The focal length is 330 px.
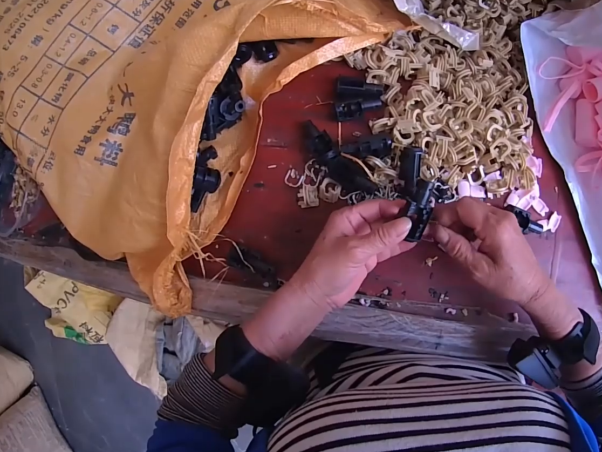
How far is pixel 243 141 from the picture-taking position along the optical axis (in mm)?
381

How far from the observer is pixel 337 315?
13.14 inches

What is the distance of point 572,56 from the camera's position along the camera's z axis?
0.295 metres

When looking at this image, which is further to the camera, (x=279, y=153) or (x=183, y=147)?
(x=279, y=153)

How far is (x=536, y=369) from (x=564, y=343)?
0.039 metres

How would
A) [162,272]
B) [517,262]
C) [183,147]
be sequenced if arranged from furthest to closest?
[162,272] > [183,147] > [517,262]

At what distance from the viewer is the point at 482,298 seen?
0.326 m

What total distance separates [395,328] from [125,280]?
0.328m

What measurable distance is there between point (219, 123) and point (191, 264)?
154 millimetres

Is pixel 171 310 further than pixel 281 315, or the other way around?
pixel 171 310

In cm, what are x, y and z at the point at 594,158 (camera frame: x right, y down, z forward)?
(36.7, -10.2, 29.6)

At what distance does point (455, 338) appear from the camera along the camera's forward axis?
1.027 ft

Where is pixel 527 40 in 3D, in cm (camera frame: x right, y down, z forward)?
(26.7, -24.8, 29.9)

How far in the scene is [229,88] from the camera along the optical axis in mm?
355

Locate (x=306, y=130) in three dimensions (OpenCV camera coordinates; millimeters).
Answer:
(3, -107, 364)

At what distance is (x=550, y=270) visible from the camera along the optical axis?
31.4cm

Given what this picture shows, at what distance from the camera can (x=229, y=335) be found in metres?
0.282

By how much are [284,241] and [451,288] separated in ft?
0.633

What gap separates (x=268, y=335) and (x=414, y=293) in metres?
0.166

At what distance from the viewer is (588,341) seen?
0.200 m

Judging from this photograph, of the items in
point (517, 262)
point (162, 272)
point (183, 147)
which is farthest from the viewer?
point (162, 272)

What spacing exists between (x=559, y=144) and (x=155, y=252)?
0.494 m
